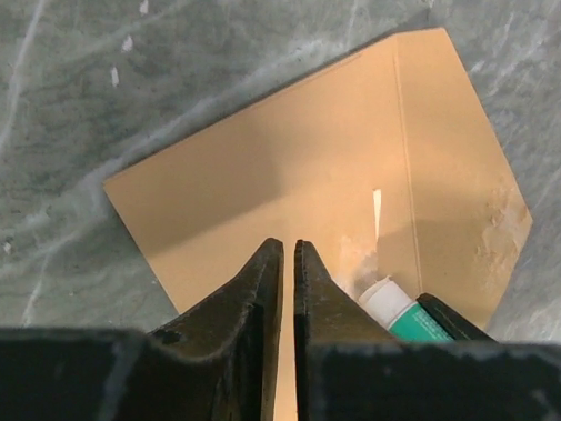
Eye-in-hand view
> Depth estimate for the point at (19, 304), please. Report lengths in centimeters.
14.3 cm.
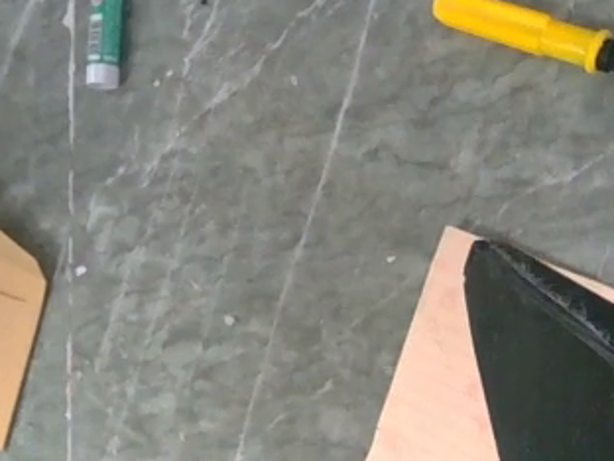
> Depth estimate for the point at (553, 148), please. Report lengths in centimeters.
38.0 cm.
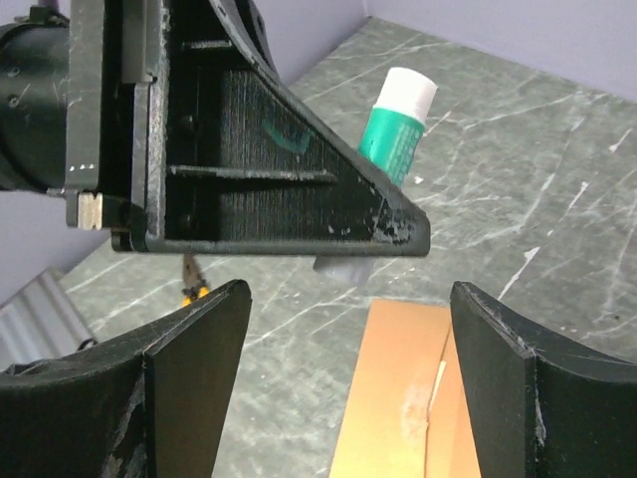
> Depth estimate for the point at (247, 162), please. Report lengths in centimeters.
13.7 cm.
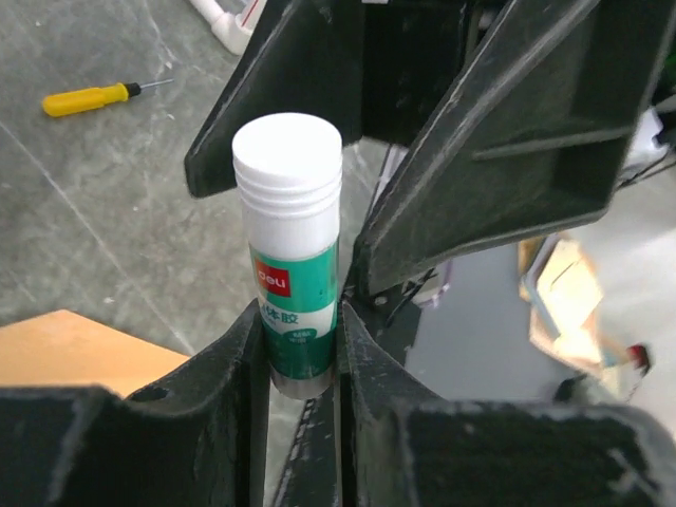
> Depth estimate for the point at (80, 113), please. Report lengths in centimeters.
45.0 cm.
